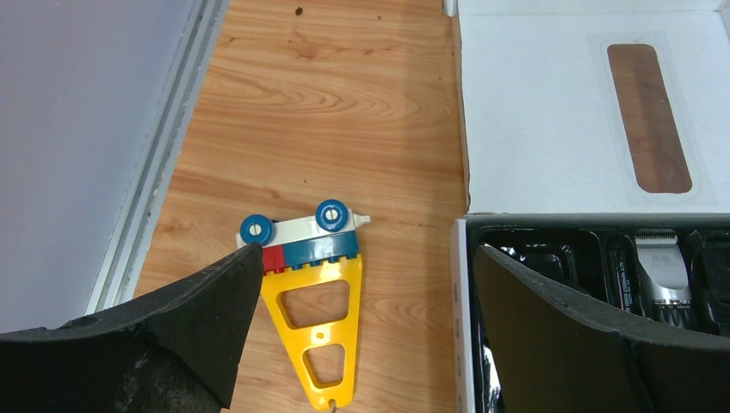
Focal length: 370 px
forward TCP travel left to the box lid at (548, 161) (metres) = 0.150
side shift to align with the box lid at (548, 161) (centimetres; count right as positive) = +15.1
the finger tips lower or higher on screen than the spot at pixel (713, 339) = higher
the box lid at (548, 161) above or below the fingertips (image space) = above
